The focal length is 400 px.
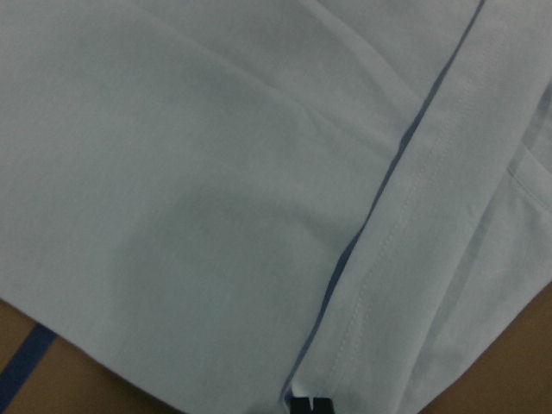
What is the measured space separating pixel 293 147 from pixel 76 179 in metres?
0.10

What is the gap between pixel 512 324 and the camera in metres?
0.19

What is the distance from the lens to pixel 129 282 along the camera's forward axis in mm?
166

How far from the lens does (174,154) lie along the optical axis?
177 mm

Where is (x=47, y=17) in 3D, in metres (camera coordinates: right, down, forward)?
(-0.103, -0.085, 0.179)

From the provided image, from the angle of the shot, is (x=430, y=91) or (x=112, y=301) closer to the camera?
(x=112, y=301)

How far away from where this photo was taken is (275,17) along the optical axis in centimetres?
19.7

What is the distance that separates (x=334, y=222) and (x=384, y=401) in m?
0.08

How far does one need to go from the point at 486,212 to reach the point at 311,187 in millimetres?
90

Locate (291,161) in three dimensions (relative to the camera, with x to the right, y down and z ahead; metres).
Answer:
(0.007, -0.020, 0.185)

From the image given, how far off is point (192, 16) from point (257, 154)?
0.242 feet

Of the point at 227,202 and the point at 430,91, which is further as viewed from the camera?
the point at 430,91

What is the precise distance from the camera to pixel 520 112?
0.669 feet

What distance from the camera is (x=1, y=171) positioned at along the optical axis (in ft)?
0.54

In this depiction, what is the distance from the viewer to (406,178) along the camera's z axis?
0.19 m

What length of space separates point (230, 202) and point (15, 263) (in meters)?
0.09

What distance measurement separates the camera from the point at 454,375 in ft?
0.60

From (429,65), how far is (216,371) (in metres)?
0.18

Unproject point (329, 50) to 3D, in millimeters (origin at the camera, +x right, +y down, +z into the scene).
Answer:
(26, -77, 198)

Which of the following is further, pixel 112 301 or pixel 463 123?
pixel 463 123

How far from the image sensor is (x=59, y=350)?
160 mm
